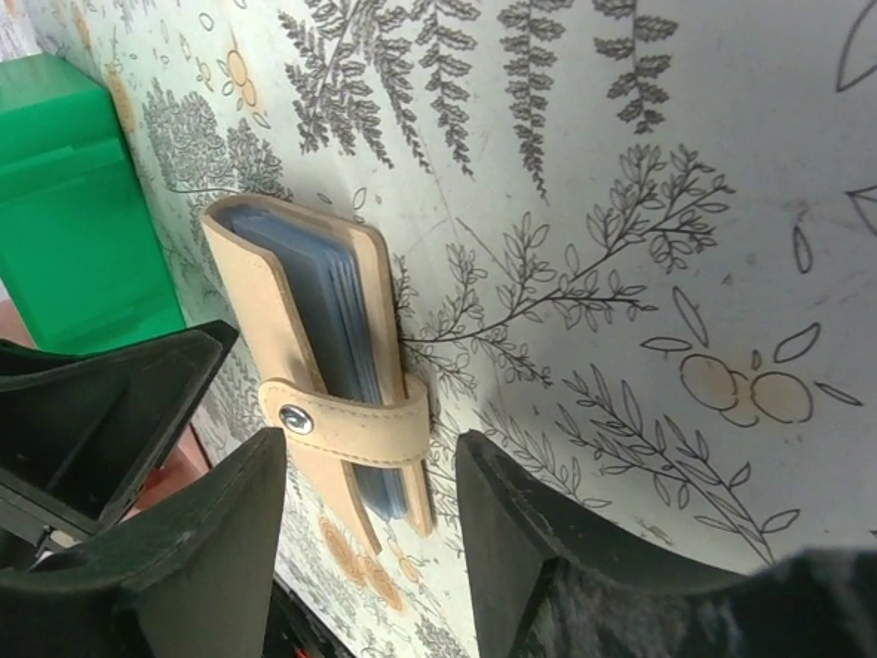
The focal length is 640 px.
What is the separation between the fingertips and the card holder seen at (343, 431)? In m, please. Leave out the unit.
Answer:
0.017
